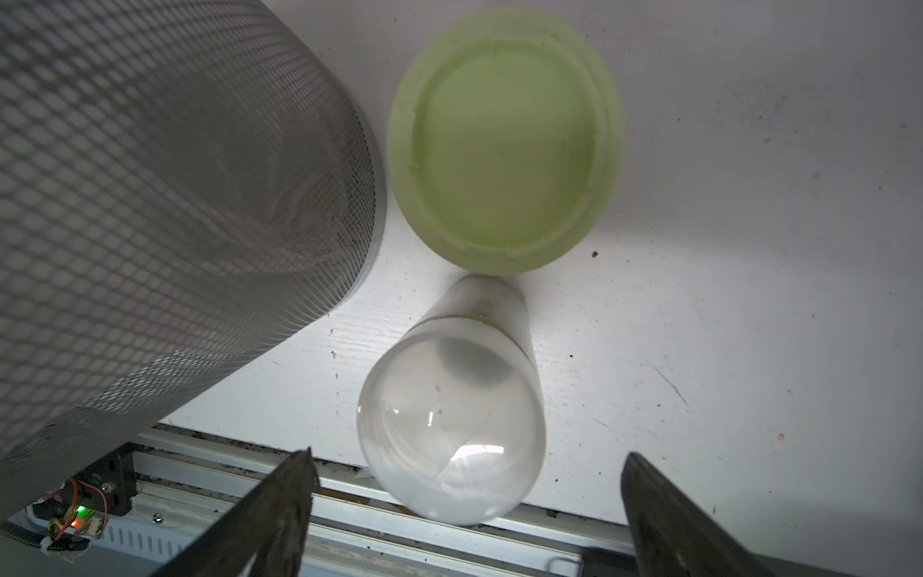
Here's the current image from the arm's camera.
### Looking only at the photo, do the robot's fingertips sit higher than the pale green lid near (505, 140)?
no

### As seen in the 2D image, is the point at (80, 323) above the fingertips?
yes

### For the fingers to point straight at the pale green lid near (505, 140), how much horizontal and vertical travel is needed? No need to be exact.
1 centimeter right, then 8 centimeters up

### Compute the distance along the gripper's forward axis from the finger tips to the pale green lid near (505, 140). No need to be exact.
6 centimeters

